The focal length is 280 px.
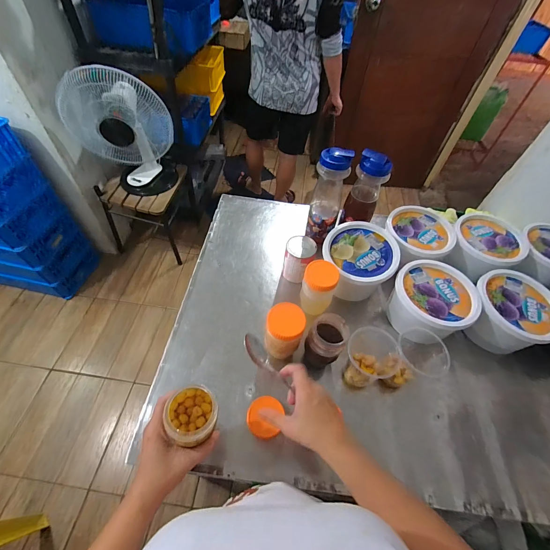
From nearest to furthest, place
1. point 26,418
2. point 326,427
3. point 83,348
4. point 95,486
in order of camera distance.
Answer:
point 326,427
point 95,486
point 26,418
point 83,348

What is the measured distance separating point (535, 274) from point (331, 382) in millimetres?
661

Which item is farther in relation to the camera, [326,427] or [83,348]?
[83,348]

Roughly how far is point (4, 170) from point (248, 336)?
1.403m

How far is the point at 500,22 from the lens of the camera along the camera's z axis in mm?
1685

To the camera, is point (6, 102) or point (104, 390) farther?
point (104, 390)

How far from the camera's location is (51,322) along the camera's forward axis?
1.591m

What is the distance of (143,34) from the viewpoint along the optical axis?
160.9 centimetres

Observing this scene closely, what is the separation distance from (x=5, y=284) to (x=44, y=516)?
1.294m

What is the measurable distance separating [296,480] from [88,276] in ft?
5.929

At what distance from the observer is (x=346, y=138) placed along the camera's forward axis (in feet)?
7.361

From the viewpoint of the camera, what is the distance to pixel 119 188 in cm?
158.9

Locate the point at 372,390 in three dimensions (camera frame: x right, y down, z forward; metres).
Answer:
(0.203, 0.240, 0.592)

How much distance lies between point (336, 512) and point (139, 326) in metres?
1.580

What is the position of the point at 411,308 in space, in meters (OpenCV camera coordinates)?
(0.286, 0.069, 0.596)

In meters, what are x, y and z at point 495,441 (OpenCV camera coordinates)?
(0.486, 0.368, 0.628)

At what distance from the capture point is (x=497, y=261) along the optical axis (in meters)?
0.703

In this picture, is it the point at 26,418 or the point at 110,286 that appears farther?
the point at 110,286

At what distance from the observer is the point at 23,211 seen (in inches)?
51.01

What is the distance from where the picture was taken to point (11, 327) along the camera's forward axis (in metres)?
1.564

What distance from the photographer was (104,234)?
177.8 centimetres

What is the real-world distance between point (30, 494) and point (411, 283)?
163.8 cm

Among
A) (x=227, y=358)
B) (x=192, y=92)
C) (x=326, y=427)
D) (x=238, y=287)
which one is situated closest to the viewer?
(x=326, y=427)
